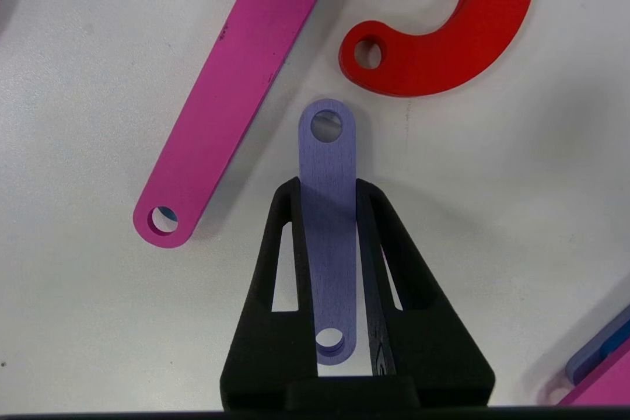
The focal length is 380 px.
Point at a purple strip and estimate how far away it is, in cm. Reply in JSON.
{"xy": [328, 169], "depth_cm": 11.5}
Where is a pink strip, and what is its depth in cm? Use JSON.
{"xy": [224, 110], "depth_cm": 11.5}
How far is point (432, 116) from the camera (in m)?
0.13
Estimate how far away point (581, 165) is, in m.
0.13
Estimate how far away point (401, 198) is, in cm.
13.1
